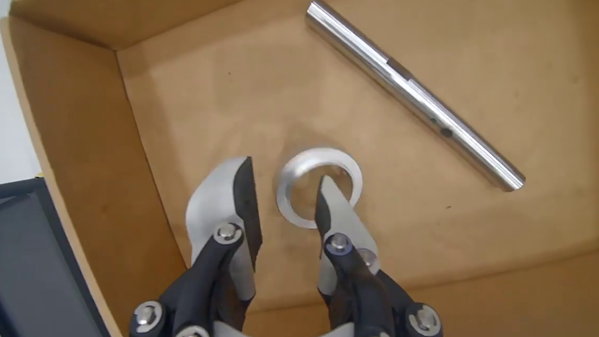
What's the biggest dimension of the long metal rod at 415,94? around 15.6 cm
